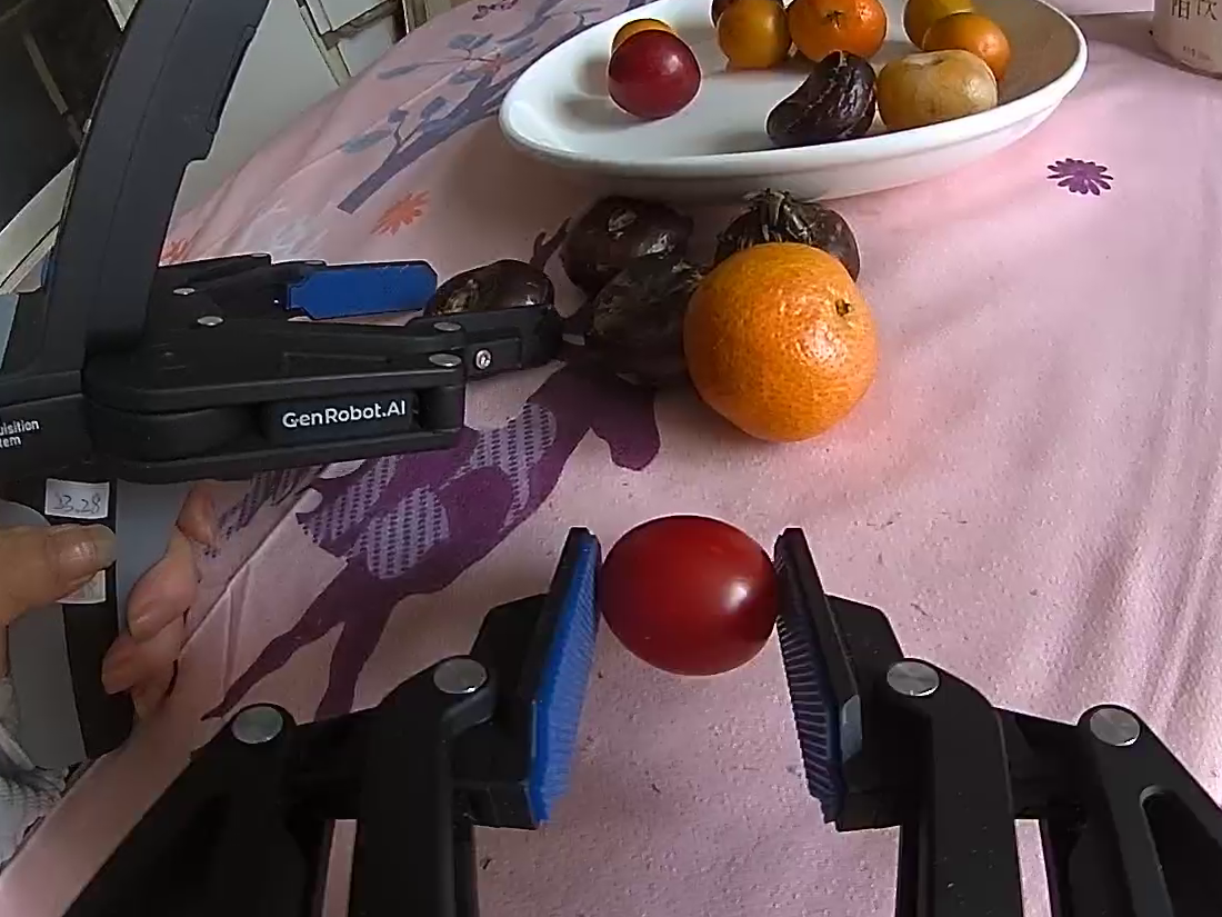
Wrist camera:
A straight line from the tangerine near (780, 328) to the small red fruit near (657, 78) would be 0.17 meters long.
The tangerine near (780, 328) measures 0.04 meters across.
